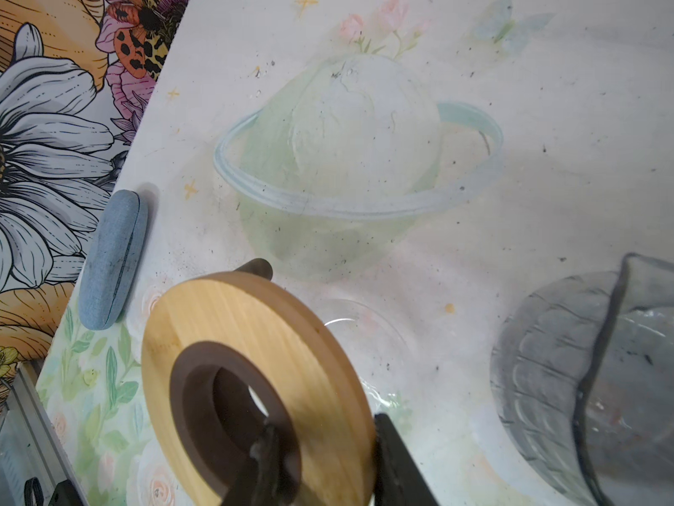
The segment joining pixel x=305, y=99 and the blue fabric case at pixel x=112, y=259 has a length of 26.9 centimeters.
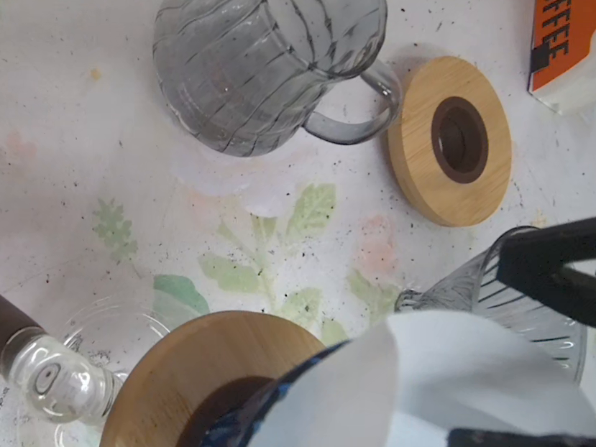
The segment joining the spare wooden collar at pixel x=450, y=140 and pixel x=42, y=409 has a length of 35.6 centimeters.
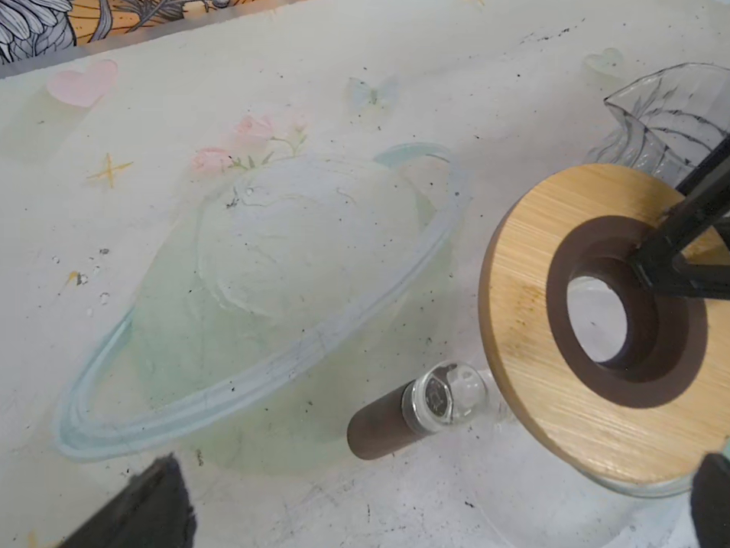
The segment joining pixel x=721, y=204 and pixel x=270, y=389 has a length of 24.3 centimeters.
